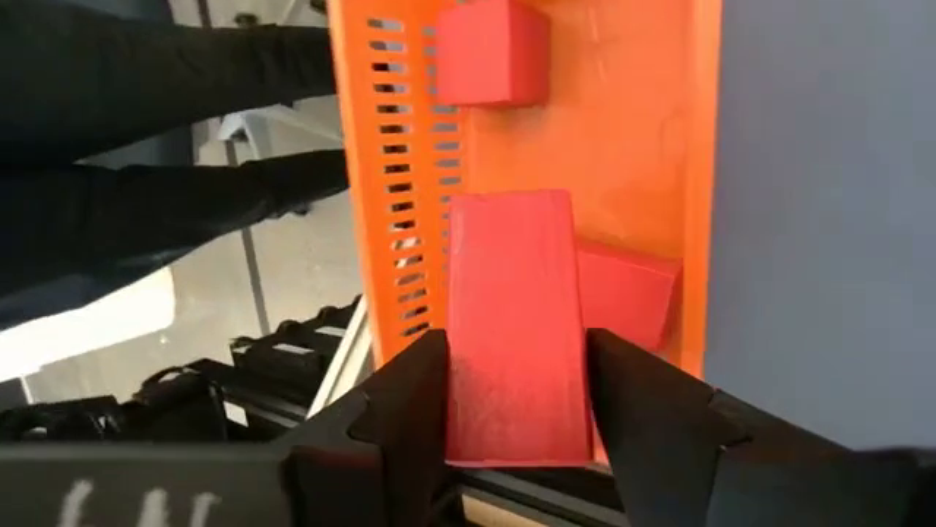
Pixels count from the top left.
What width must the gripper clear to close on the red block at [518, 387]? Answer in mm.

27

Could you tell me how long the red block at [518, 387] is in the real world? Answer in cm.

5.6

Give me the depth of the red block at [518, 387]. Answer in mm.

91

